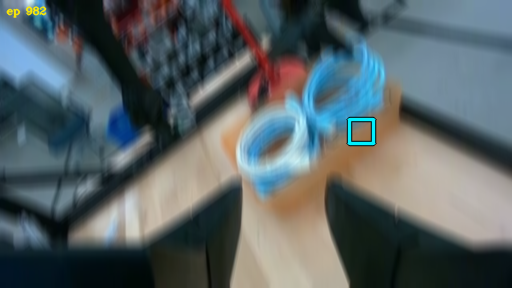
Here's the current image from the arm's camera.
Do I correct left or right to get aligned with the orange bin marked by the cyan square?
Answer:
right
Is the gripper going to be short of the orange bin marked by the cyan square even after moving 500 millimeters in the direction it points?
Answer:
No.
